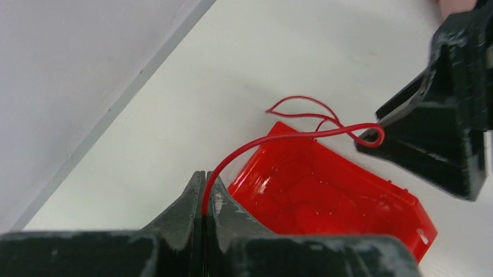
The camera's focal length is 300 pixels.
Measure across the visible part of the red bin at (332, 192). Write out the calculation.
Actual size: about 18.5 cm
Edges: (247, 160), (423, 255)
Apparent size = sqrt((423 - 247)^2 + (255 - 160)^2) = 200 px
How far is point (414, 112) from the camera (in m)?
0.163
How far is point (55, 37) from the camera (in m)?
0.336
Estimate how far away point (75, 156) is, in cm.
43.7
